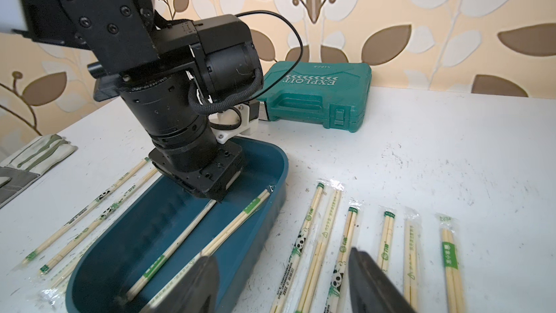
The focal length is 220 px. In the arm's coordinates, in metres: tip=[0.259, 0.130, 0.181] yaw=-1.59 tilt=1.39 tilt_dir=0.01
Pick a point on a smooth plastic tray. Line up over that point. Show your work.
Smooth plastic tray: at (157, 218)
Going straight down, the gripper lands: below the image
Error right in the image ~ -0.196 m
Error up in the image ~ 0.143 m
Image right, in the arm's axes = (cos(yaw), sin(yaw)) = (cos(-1.59), sin(-1.59)) = (-0.019, -1.000)
Image up, in the arm's axes = (-sin(yaw), cos(yaw)) = (1.000, -0.019)
Move = error right * image right + error up * image up = -0.196 * (-0.019, -1.000) + 0.143 * (1.000, -0.019) = (0.147, 0.193) m
Target = tip + move = (0.259, 0.130) + (0.147, 0.193) = (0.406, 0.323) m
Length of the move = sqrt(0.147**2 + 0.193**2) = 0.243 m
Lined up before moving (within 0.02 m)? 0.243 >= 0.02, so no
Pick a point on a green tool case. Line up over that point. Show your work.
Green tool case: at (321, 93)
Going straight down, the gripper lands: below the image
Error right in the image ~ 0.066 m
Error up in the image ~ 0.365 m
Image right, in the arm's axes = (cos(yaw), sin(yaw)) = (cos(-1.59), sin(-1.59)) = (-0.019, -1.000)
Image up, in the arm's axes = (-sin(yaw), cos(yaw)) = (1.000, -0.019)
Move = error right * image right + error up * image up = 0.066 * (-0.019, -1.000) + 0.365 * (1.000, -0.019) = (0.364, -0.073) m
Target = tip + move = (0.259, 0.130) + (0.364, -0.073) = (0.623, 0.057) m
Length of the move = sqrt(0.364**2 + (-0.073)**2) = 0.371 m
Lined up before moving (within 0.02 m)? 0.371 >= 0.02, so no
